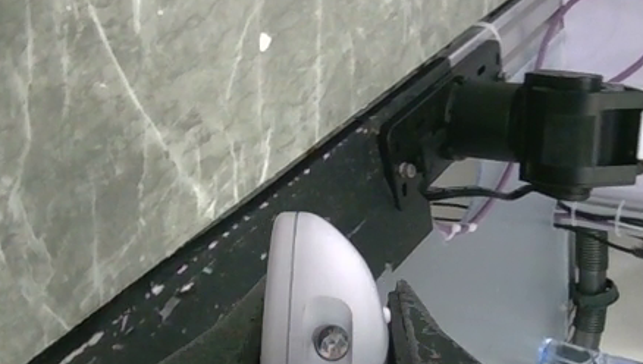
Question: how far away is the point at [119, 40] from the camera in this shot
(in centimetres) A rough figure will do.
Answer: I'd say 28 centimetres.

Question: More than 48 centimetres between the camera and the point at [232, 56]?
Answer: No.

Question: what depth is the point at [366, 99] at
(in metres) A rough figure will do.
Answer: Maybe 0.44 metres.

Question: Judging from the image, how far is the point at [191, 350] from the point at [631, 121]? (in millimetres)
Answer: About 398 millimetres apart.

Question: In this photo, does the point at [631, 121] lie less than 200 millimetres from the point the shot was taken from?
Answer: No.

